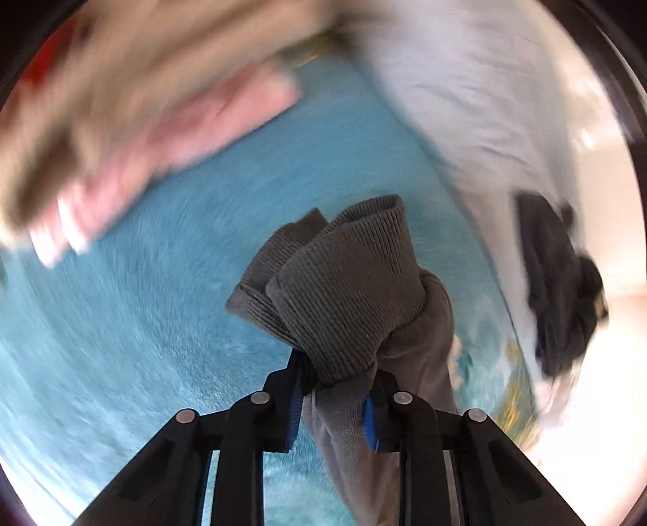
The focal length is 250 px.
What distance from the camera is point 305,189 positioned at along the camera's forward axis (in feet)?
0.652

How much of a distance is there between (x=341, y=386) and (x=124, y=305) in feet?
0.526

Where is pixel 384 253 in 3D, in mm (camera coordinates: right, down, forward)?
(27, -12, 111)

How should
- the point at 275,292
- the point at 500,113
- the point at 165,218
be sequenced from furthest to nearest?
1. the point at 500,113
2. the point at 165,218
3. the point at 275,292

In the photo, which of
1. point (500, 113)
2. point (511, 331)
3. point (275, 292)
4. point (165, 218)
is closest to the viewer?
point (275, 292)

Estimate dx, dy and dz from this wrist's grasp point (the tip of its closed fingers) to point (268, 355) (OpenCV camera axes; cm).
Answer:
(-4.3, 2.3, 4.8)

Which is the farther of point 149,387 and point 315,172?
point 315,172

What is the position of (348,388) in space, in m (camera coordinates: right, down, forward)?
(0.010, 0.045, 0.096)

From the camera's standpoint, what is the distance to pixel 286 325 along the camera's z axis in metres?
0.103

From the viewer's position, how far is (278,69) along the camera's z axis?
0.620ft

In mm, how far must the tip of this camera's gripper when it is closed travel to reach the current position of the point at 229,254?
97

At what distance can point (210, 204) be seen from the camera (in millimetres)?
166

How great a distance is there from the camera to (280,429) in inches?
2.53

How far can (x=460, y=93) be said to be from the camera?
194 millimetres

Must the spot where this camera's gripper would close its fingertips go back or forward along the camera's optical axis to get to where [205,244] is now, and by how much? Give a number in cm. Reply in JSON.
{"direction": "forward", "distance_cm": 3.4}

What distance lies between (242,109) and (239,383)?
0.223 m

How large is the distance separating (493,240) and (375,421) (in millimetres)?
310

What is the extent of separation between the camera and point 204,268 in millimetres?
164

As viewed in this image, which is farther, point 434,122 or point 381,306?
point 434,122

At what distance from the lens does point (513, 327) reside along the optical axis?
31.0cm

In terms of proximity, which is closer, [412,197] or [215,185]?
[215,185]

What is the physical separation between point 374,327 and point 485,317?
10.90 inches

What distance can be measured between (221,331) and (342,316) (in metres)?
0.109

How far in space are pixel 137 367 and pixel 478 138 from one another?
0.416m

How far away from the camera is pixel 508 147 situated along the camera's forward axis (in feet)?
0.831

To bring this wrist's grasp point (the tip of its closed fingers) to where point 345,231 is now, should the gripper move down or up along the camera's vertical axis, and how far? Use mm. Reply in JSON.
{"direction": "up", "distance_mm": 55}

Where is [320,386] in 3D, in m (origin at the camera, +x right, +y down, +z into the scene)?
(-0.002, 0.047, 0.102)
